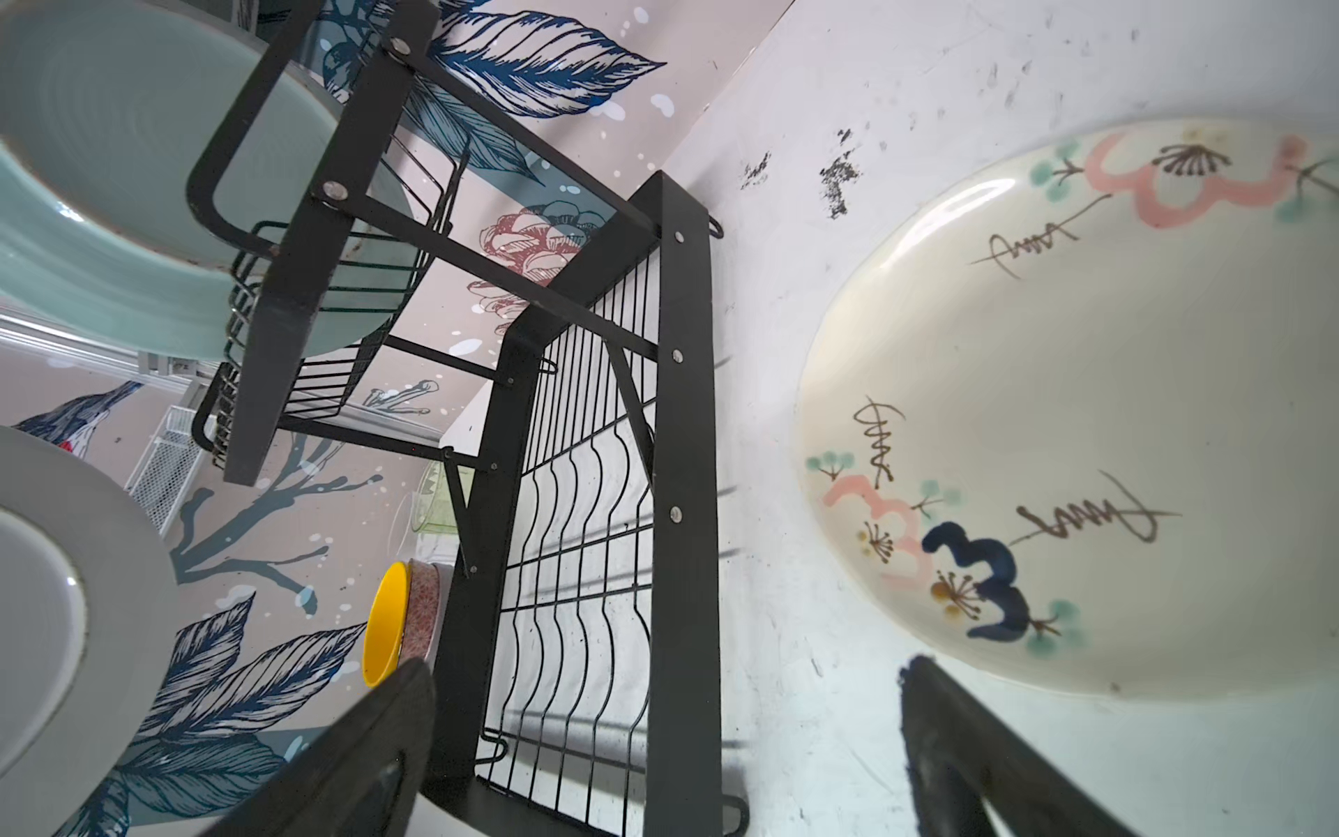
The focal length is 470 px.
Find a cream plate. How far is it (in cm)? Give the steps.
Pixel: (1086, 405)
Edge pixels: (1068, 137), (1068, 691)
Span in the image = 691 − 137 = 554 px
Actual span ≈ 19.2 cm
Depth = focal length × actual span / span in the image = 470 × 19.2 / 554 = 16.3 cm
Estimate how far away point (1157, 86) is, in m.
0.190
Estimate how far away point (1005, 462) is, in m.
0.184
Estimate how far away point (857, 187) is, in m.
0.296
